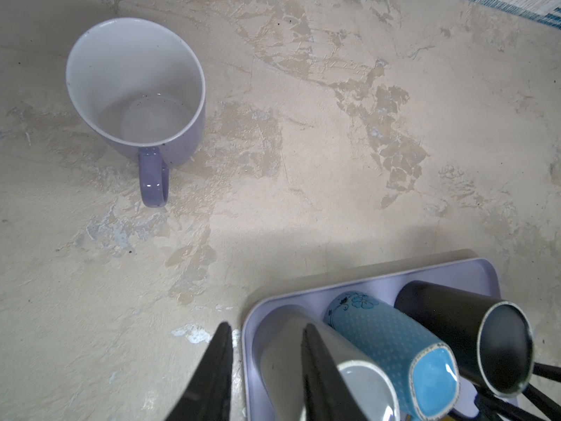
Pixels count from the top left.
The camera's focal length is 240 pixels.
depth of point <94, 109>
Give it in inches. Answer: Roughly 6.8 inches.
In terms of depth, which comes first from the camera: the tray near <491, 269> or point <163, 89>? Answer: It looks like point <163, 89> is nearer.
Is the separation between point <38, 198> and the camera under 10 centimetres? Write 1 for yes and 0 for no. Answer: 0
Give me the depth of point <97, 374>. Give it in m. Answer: 0.207 metres.
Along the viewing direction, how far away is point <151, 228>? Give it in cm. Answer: It's about 23.0 centimetres away.
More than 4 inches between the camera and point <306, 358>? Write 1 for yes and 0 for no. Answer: 0
